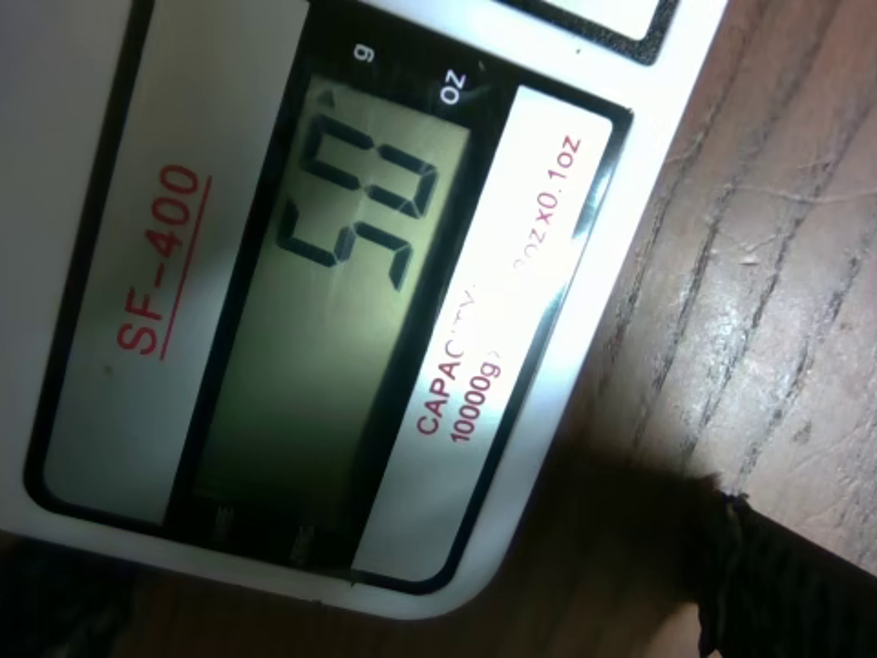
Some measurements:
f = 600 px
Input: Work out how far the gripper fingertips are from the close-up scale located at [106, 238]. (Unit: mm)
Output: approx. 63 mm
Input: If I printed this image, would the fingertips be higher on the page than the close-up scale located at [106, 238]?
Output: no
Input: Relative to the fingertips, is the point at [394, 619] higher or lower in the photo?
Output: lower
